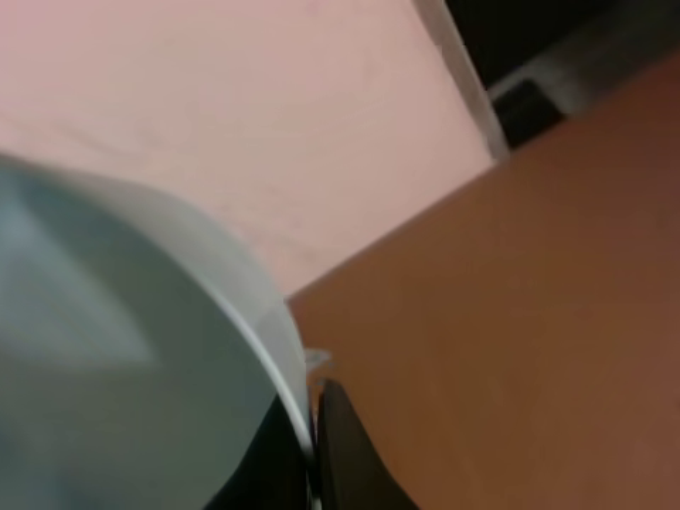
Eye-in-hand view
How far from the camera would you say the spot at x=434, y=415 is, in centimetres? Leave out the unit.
52.4

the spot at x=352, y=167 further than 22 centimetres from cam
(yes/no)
yes

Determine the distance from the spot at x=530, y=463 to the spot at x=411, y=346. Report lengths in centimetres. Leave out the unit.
16.6

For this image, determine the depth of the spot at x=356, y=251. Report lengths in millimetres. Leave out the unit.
590

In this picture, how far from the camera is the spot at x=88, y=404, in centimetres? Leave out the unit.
13.5

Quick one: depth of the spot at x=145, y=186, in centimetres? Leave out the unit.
31.7

